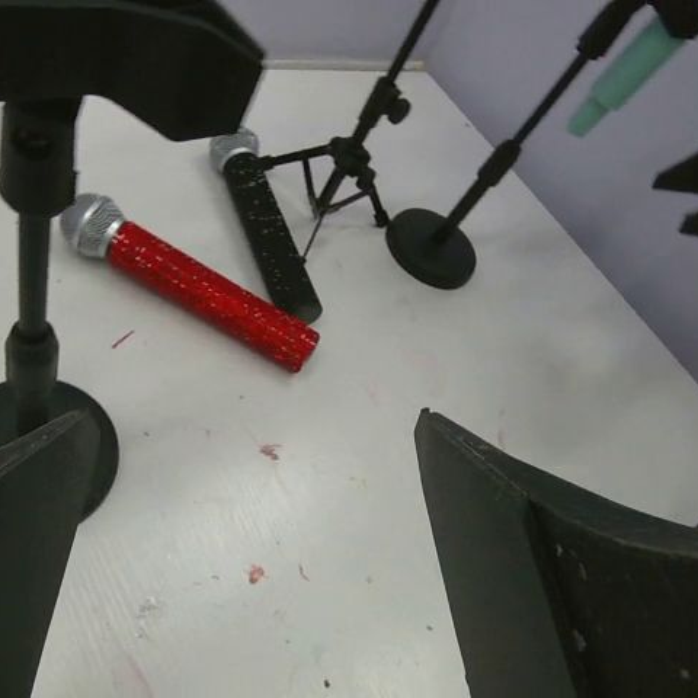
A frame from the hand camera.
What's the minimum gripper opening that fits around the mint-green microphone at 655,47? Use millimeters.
I'd put it at 32 mm.
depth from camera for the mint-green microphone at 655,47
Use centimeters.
Depth: 44.1 cm.
